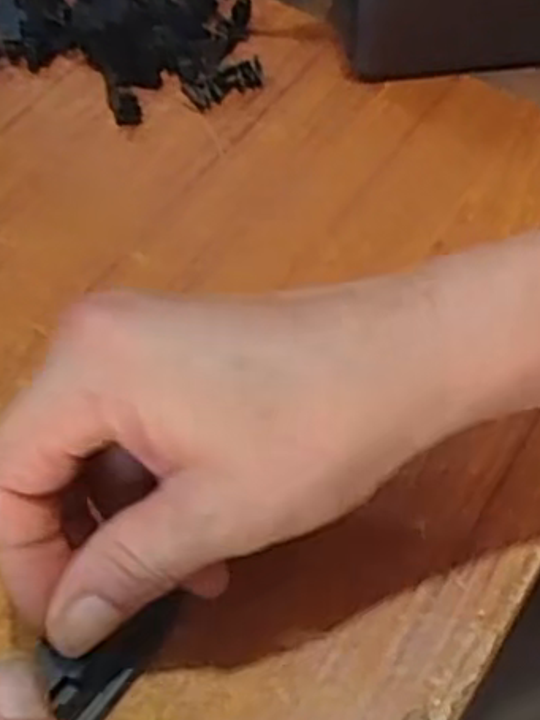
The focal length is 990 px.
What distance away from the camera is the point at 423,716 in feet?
0.875

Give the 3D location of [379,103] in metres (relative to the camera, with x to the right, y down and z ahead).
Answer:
(0.046, -0.106, 0.417)

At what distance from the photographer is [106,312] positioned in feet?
0.778

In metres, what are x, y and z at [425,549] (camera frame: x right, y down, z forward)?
(0.048, 0.059, 0.298)

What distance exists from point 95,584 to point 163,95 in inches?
9.58

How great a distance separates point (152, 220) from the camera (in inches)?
15.22

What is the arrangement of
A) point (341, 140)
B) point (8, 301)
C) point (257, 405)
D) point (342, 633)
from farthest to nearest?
point (341, 140), point (8, 301), point (342, 633), point (257, 405)

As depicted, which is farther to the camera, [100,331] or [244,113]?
[244,113]

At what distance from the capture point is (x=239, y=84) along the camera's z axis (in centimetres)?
42.6

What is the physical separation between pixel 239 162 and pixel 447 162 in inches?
3.24

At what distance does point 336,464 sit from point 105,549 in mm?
64

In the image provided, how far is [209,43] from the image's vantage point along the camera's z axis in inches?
17.00

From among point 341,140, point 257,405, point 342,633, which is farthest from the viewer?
point 341,140

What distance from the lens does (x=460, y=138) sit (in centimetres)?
40.3

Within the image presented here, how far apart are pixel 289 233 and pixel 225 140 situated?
59mm

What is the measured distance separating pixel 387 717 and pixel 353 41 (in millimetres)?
304

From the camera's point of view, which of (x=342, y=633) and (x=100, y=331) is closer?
(x=100, y=331)

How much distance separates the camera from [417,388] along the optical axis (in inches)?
9.00

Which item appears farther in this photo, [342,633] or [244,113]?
[244,113]

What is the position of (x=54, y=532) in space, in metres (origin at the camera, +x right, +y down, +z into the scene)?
(-0.054, 0.044, 0.254)

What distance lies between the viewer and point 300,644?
28.3 centimetres

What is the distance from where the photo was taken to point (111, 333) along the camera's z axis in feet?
0.770
